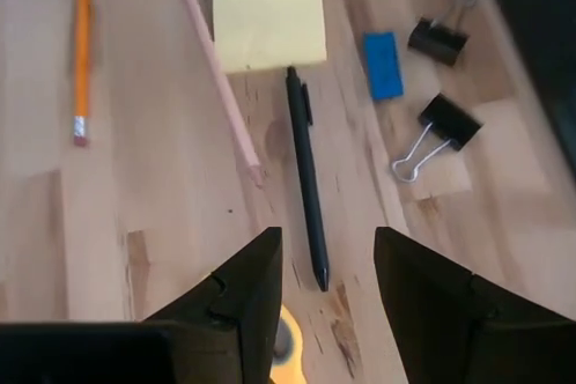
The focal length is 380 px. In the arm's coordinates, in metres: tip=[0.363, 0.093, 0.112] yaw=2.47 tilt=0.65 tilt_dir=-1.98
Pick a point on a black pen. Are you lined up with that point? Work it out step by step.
Black pen: at (307, 193)
Spot straight below the gripper: (353, 260)
Gap right in the picture: about -0.026 m
Gap up in the picture: about 0.039 m
Picture right, in the arm's axes = (cos(yaw), sin(yaw)) = (cos(2.47), sin(2.47)) = (-0.783, 0.622)
Picture up, in the arm's axes = (-sin(yaw), cos(yaw)) = (-0.622, -0.783)
Move = gap right * picture right + gap up * picture up = -0.026 * (-0.783, 0.622) + 0.039 * (-0.622, -0.783) = (-0.004, -0.047) m
New position = tip + move = (0.363, 0.093) + (-0.004, -0.047) = (0.359, 0.046) m
Length of the move = sqrt((-0.004)^2 + (-0.047)^2) = 0.047 m
Lined up (within 0.02 m)? 0.047 >= 0.02, so no
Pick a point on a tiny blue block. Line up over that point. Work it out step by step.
Tiny blue block: at (383, 65)
Spot straight below the gripper: (353, 260)
Gap right in the picture: about 0.023 m
Gap up in the picture: about 0.122 m
Picture right, in the arm's axes = (cos(yaw), sin(yaw)) = (cos(2.47), sin(2.47)) = (-0.783, 0.622)
Picture up, in the arm's axes = (-sin(yaw), cos(yaw)) = (-0.622, -0.783)
Move = gap right * picture right + gap up * picture up = 0.023 * (-0.783, 0.622) + 0.122 * (-0.622, -0.783) = (-0.094, -0.081) m
New position = tip + move = (0.363, 0.093) + (-0.094, -0.081) = (0.269, 0.012) m
Length of the move = sqrt((-0.094)^2 + (-0.081)^2) = 0.124 m
Already lined up (within 0.02 m)? 0.124 >= 0.02, so no
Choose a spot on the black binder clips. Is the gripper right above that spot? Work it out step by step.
Black binder clips: at (444, 120)
Spot straight below the gripper: (353, 260)
Gap right in the picture: about 0.057 m
Gap up in the picture: about 0.081 m
Picture right, in the arm's axes = (cos(yaw), sin(yaw)) = (cos(2.47), sin(2.47)) = (-0.783, 0.622)
Picture up, in the arm's axes = (-sin(yaw), cos(yaw)) = (-0.622, -0.783)
Move = gap right * picture right + gap up * picture up = 0.057 * (-0.783, 0.622) + 0.081 * (-0.622, -0.783) = (-0.095, -0.028) m
New position = tip + move = (0.363, 0.093) + (-0.095, -0.028) = (0.268, 0.065) m
Length of the move = sqrt((-0.095)^2 + (-0.028)^2) = 0.099 m
Lined up (within 0.02 m)? 0.099 >= 0.02, so no
